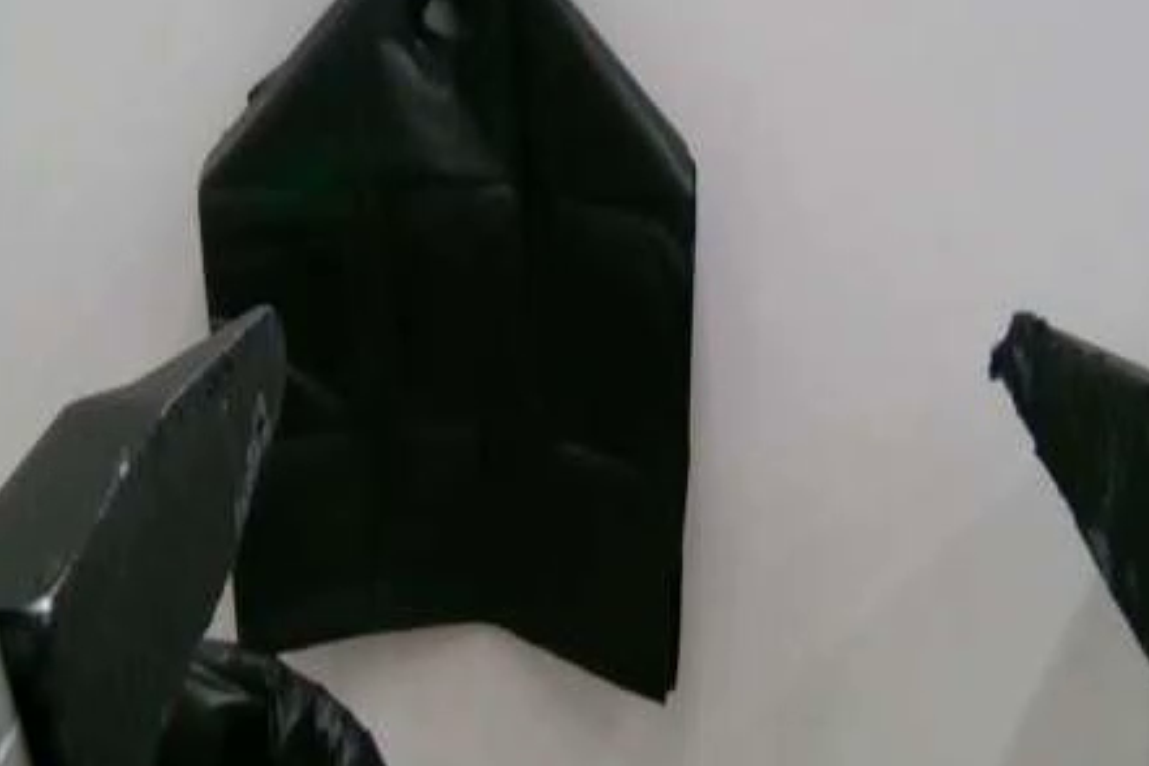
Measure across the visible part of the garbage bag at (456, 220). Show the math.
True span ≈ 28.7 cm
Edge pixels: (201, 212), (693, 229)
Span in the image = √((693 - 201)² + (229 - 212)²) = 492 px
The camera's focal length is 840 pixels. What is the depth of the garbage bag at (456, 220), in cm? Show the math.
Depth = focal length · true span / span in the image = 840 · 28.7 / 492 = 49.0 cm
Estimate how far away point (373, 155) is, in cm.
49.8
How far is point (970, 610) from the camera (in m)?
0.548
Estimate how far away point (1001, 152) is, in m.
0.487
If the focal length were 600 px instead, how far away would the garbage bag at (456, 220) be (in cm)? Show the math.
Depth = focal length · true span / span in the image = 600 · 28.7 / 492 = 35.0 cm
